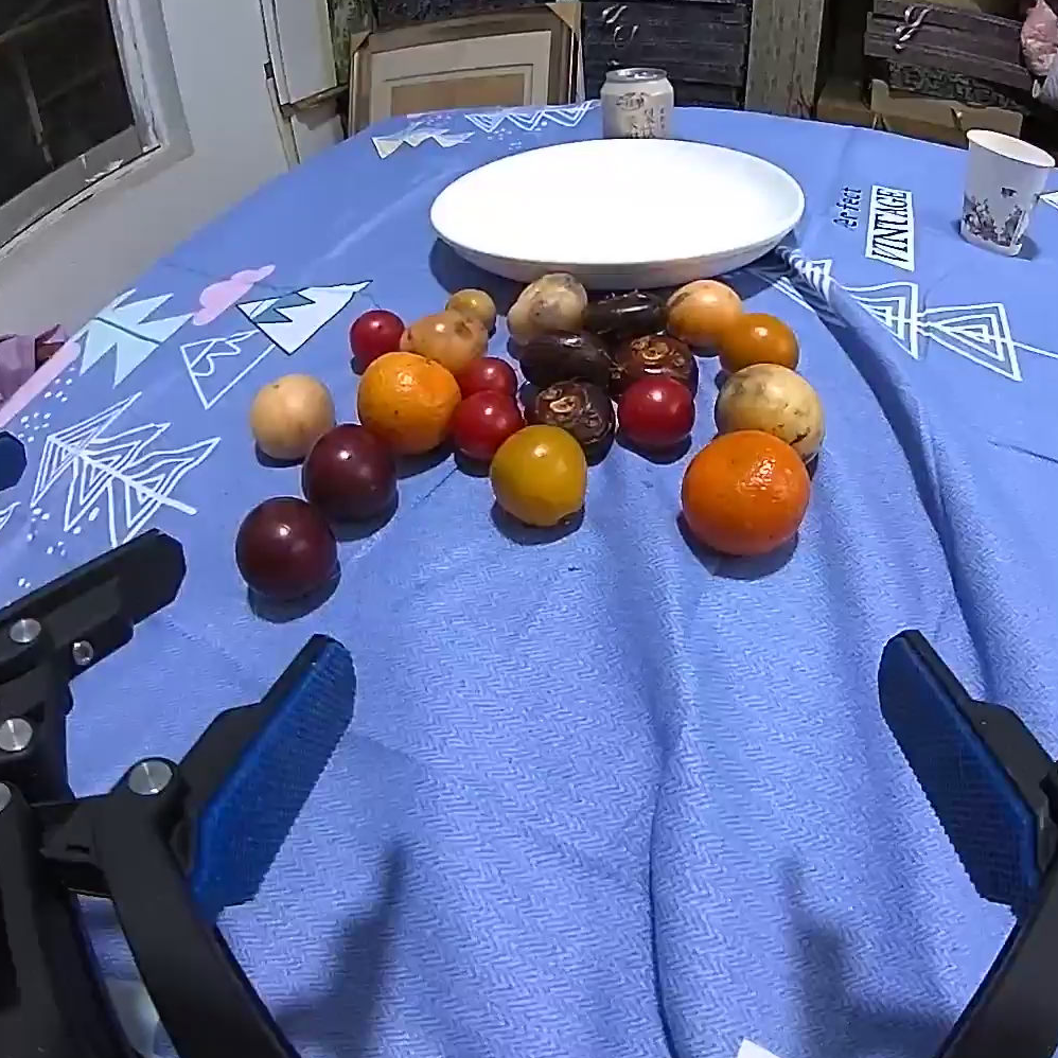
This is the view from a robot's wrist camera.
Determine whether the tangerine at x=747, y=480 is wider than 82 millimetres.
no

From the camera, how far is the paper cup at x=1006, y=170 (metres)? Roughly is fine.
0.37 metres

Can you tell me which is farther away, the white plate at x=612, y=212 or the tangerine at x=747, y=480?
the white plate

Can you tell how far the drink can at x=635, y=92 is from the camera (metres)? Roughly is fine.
0.50 metres

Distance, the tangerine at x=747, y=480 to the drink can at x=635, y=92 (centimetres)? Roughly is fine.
42 centimetres

